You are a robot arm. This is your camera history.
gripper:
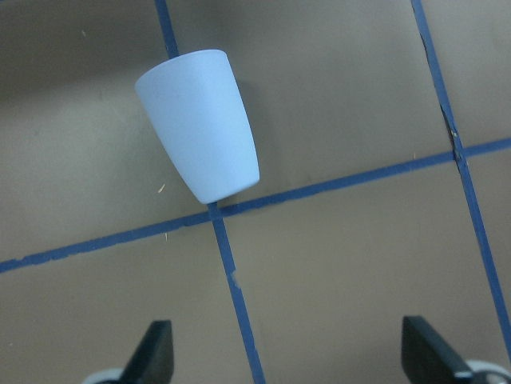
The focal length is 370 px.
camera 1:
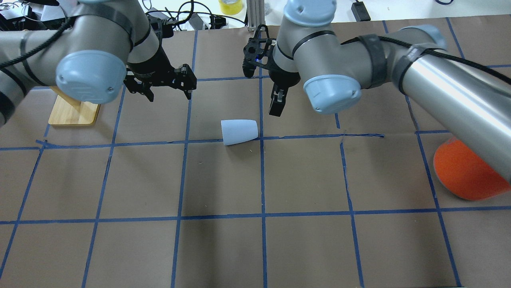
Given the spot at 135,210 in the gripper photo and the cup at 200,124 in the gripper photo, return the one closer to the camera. The cup at 200,124 in the gripper photo
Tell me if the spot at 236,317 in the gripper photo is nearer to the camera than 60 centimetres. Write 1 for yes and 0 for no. 1
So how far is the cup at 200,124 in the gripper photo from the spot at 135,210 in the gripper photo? 11.3 centimetres
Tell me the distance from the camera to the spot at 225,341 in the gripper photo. 33.4 centimetres
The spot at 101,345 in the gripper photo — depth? 32.6 centimetres
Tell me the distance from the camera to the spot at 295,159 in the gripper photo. 34.7 centimetres
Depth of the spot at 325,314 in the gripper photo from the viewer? 34.1 centimetres
